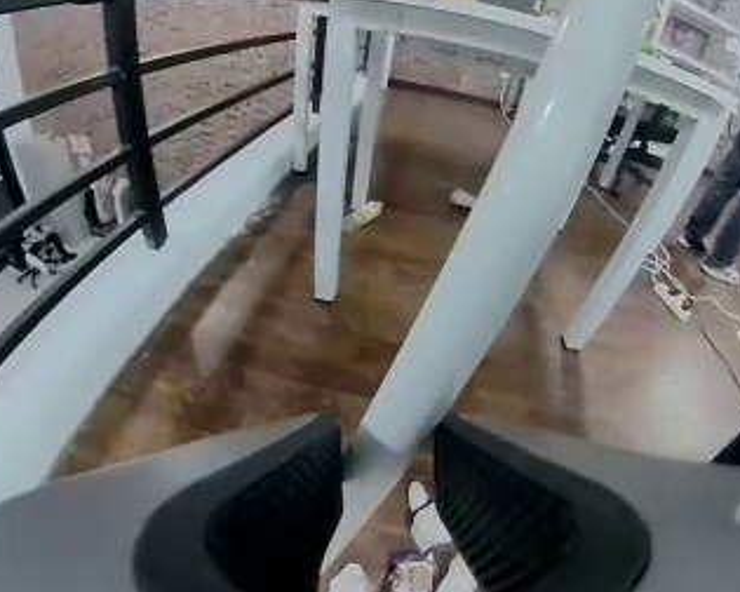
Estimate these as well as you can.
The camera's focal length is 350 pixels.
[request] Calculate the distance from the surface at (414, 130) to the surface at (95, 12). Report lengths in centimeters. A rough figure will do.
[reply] Approximately 427 centimeters.
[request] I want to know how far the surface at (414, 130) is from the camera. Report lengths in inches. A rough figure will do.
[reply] The surface at (414, 130) sits about 85 inches away.
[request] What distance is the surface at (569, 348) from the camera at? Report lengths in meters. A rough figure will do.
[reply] I'd say 0.96 meters.
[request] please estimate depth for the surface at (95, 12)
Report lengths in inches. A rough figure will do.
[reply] The surface at (95, 12) sits about 110 inches away.
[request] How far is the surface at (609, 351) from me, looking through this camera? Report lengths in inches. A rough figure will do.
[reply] It's about 38 inches away.
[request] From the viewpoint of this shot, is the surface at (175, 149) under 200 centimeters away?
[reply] no
